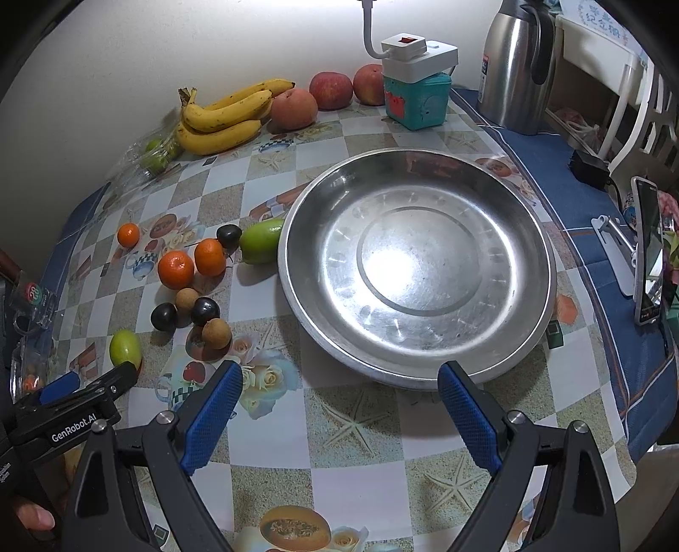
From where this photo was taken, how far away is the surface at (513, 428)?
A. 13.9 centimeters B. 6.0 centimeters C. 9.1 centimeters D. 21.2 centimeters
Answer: B. 6.0 centimeters
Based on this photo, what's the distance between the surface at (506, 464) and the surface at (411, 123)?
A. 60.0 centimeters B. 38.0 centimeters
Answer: B. 38.0 centimeters
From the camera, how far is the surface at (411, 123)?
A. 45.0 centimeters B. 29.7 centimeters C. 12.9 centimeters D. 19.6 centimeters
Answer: B. 29.7 centimeters
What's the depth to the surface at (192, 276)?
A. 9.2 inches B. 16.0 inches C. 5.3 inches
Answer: A. 9.2 inches
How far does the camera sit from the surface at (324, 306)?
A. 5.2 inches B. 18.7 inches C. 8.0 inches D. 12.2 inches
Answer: C. 8.0 inches
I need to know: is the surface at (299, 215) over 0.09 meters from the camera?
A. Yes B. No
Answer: A. Yes
